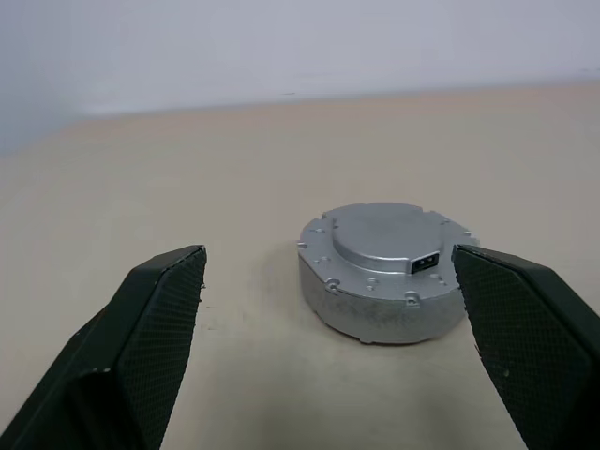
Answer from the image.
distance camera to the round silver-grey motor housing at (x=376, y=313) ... 15.9 cm
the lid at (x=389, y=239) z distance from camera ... 17.6 cm
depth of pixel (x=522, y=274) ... 7.3 cm
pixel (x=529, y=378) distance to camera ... 7.0 cm
